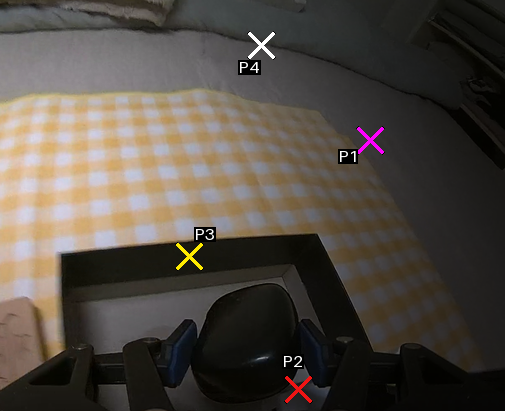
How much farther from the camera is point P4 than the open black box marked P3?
Something like 58.7 cm.
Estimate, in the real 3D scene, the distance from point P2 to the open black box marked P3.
Approximately 13.8 cm.
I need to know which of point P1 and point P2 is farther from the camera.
Looks like point P1.
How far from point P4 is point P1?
It's about 42.8 cm.
